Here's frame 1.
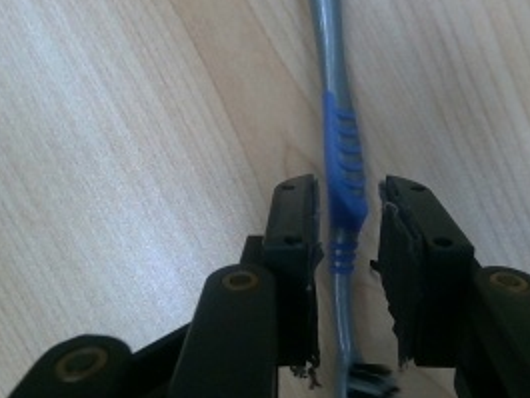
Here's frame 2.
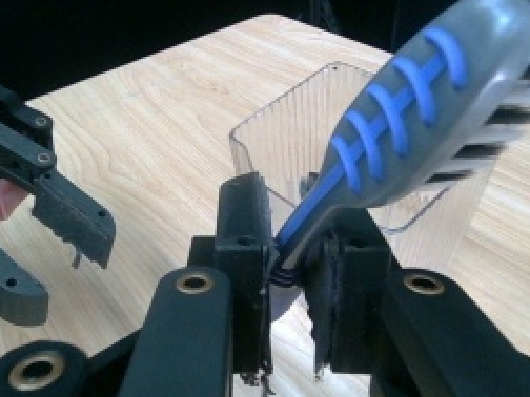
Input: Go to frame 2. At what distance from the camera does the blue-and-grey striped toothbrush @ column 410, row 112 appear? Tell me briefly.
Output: 5.9 centimetres.
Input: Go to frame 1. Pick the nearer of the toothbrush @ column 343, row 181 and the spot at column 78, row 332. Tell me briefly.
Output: That's the toothbrush @ column 343, row 181.
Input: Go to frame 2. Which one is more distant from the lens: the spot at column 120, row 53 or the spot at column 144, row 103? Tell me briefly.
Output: Farther: the spot at column 120, row 53
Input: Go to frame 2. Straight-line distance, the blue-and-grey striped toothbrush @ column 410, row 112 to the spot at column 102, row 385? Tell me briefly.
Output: Somewhere around 5.5 centimetres.
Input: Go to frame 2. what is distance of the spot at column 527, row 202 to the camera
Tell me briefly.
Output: That's 34.5 centimetres.
